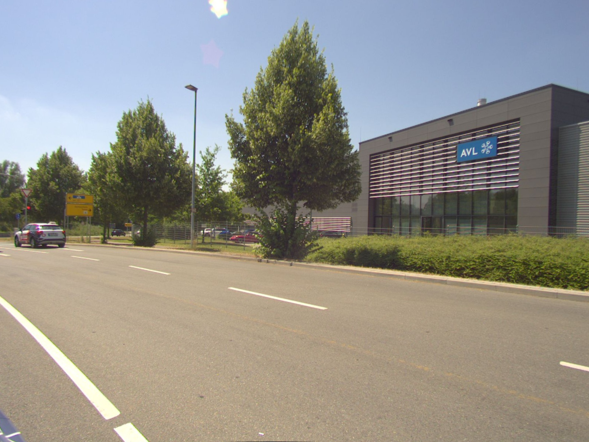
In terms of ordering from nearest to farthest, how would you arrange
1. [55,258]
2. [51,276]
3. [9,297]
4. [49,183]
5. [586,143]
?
1. [9,297]
2. [51,276]
3. [55,258]
4. [586,143]
5. [49,183]

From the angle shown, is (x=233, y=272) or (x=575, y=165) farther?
(x=575, y=165)

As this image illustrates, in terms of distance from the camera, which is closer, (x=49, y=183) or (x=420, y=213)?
(x=420, y=213)

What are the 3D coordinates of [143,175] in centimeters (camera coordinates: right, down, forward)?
(-997, -291, 2377)

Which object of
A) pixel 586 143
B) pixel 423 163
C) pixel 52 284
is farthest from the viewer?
pixel 423 163

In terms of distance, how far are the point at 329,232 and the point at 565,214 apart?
1613 centimetres

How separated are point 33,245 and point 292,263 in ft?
59.5

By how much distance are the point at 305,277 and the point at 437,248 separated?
6.59m

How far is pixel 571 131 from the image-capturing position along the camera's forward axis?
2433 cm

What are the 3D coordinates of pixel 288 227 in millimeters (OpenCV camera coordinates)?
(-212, 232, 13258)

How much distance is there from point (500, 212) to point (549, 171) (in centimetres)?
801

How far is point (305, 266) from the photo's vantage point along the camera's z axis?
37.7 ft

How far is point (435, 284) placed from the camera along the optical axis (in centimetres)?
804

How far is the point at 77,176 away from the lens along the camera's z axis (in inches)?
1812

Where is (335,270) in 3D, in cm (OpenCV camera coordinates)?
(117, 137, 1057)

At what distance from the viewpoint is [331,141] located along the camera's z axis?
1263 centimetres

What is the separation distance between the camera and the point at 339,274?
9848 mm

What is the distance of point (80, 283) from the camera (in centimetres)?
887

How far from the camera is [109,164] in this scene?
23888mm

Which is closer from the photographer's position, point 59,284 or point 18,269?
point 59,284

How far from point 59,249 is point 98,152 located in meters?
6.69

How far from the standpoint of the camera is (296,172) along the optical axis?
1387cm

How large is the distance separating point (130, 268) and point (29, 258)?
719 cm
